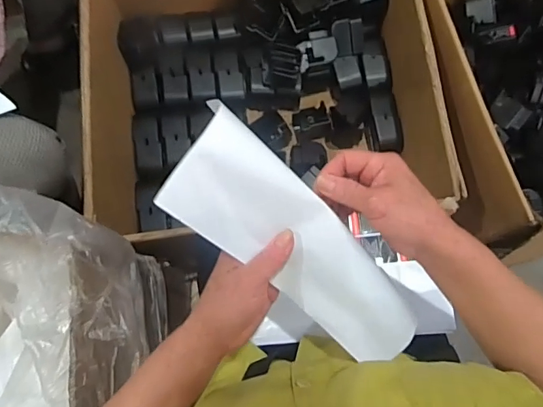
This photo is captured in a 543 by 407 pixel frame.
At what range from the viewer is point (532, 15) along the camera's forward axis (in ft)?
3.334

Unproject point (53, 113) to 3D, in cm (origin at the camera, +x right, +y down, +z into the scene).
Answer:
(-49.9, -20.6, 109.7)

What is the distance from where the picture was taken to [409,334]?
426mm

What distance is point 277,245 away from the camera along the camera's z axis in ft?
1.237

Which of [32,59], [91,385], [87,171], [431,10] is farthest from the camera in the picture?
[32,59]

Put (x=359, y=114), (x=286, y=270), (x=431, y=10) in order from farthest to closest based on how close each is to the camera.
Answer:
(x=359, y=114) → (x=431, y=10) → (x=286, y=270)

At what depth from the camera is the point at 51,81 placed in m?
1.104

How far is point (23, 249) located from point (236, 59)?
0.687 meters

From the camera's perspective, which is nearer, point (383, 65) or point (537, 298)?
point (537, 298)

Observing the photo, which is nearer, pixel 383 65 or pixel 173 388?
pixel 173 388

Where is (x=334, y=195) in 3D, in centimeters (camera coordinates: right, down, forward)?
(5.3, -0.7, 38.7)

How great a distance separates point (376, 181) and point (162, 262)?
1.456 ft

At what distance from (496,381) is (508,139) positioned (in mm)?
671

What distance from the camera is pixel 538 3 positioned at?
1.002 metres

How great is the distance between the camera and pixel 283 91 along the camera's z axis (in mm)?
1017

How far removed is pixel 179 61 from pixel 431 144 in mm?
559

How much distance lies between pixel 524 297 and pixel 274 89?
74.3cm

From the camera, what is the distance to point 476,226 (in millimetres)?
866

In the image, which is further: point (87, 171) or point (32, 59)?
point (32, 59)

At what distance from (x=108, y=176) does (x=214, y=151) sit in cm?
54.7

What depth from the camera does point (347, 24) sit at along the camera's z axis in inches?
39.22

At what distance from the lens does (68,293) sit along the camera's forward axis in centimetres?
44.3

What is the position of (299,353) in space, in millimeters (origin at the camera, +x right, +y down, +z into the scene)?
(30, 157, 496)
